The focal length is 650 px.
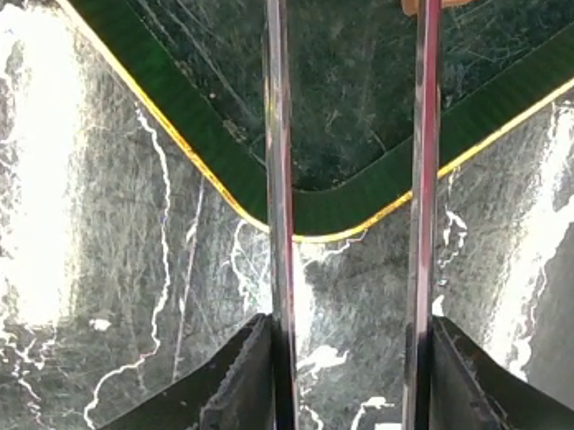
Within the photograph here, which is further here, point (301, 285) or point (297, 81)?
point (301, 285)

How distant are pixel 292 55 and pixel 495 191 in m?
0.084

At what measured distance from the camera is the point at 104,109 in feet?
0.705

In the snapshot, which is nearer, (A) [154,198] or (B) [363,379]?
(A) [154,198]

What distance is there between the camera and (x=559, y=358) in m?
0.244

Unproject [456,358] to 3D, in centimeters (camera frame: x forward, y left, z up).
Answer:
(10.9, -2.9, -2.5)

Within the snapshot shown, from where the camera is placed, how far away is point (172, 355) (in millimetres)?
246

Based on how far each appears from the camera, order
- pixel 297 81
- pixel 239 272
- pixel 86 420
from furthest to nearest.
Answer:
pixel 86 420
pixel 239 272
pixel 297 81

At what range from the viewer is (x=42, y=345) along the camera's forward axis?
24.5 centimetres

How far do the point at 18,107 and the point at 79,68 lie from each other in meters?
0.024

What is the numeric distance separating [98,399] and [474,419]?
20.0 cm

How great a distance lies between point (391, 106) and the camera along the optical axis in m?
0.208

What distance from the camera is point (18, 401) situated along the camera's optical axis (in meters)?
0.254

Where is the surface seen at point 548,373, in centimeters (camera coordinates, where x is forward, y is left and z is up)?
(24.7, -10.5, -6.3)

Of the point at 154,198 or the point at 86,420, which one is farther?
the point at 86,420

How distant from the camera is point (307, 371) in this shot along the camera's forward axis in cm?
24.8

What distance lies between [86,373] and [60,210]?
65mm

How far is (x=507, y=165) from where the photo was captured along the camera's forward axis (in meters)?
0.218

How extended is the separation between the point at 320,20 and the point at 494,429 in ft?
0.492

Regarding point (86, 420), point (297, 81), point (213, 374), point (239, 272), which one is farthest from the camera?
point (86, 420)

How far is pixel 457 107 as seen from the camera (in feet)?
0.678

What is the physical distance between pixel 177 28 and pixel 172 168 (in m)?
0.045

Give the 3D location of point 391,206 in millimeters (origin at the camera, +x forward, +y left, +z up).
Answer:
(199, -33, 2)
